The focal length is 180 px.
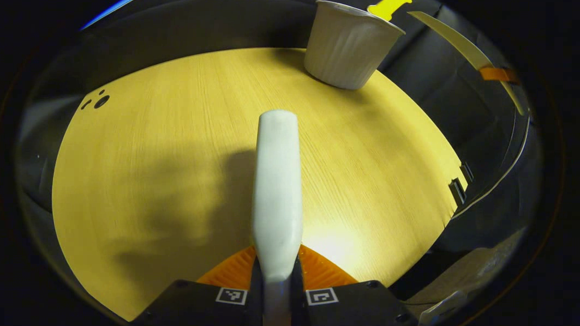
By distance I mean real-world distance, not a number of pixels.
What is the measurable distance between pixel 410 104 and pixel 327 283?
0.567 meters

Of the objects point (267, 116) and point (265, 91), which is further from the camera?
point (265, 91)

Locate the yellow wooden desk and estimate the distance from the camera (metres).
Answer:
[155, 147], 0.187 metres

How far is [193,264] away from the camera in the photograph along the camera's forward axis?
0.458 feet

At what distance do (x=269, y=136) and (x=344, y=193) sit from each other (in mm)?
147

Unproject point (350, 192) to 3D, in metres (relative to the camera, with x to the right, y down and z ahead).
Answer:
(0.085, 0.046, 0.229)

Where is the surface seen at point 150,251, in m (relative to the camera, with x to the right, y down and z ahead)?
(-0.161, 0.119, 0.130)

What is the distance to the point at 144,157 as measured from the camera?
175mm

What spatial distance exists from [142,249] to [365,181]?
0.324 m

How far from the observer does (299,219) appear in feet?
0.369

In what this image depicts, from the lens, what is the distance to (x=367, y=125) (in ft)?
0.990

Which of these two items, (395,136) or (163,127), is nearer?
(163,127)

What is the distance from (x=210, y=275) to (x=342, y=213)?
17.6 cm

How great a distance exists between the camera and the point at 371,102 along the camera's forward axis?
351 mm

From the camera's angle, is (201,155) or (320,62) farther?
(320,62)

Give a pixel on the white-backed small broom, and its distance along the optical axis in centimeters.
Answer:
(277,185), 11.7 centimeters

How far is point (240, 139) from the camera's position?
8.92 inches

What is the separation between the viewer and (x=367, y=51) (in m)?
0.235

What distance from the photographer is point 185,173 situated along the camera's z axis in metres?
0.186
